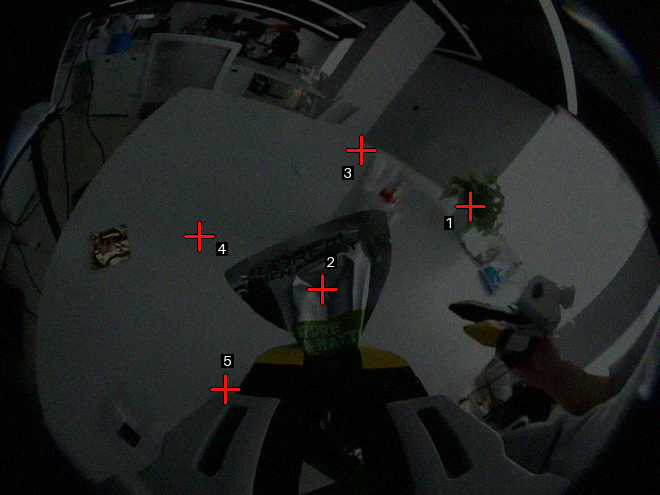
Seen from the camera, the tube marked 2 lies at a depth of 0.114 meters.
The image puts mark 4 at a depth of 0.262 meters.
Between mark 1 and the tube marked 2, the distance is 1.092 meters.
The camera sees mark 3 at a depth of 0.968 meters.
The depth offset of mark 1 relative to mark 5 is 0.762 meters.
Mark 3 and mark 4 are 0.895 meters apart.
